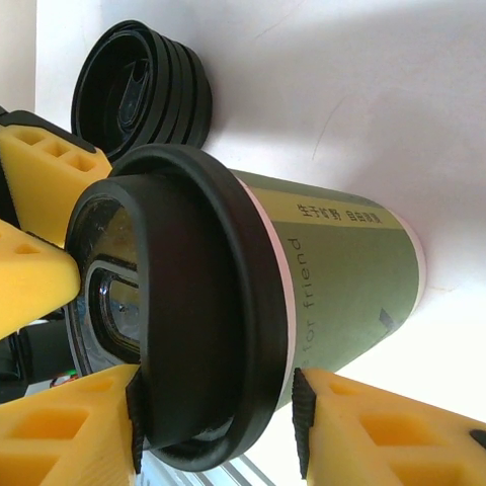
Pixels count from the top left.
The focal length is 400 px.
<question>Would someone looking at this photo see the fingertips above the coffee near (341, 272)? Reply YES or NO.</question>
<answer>NO</answer>
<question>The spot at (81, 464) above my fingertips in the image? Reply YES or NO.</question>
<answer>NO</answer>
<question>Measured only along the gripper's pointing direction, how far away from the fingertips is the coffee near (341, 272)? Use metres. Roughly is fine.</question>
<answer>0.02 metres</answer>
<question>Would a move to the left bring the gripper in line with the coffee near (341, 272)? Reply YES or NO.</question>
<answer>NO</answer>
